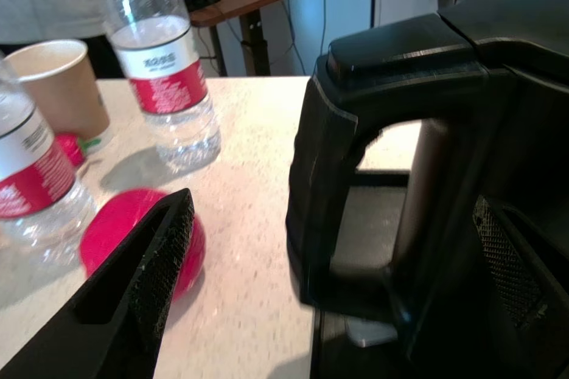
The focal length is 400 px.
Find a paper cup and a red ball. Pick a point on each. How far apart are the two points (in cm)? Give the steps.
Paper cup: pixel (55, 85), depth ≈ 35.5 cm
Red ball: pixel (119, 213), depth ≈ 24.6 cm
Gap across the image ≈ 16.2 cm
Depth gap = 35.5 − 24.6 = 10.9 cm
Straight-line distance = √(gap across the image² + depth gap²) = √(16.2² + 10.9²) = 19.5 cm
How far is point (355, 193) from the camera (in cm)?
33.8
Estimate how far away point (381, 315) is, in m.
0.203
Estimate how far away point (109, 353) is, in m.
0.071
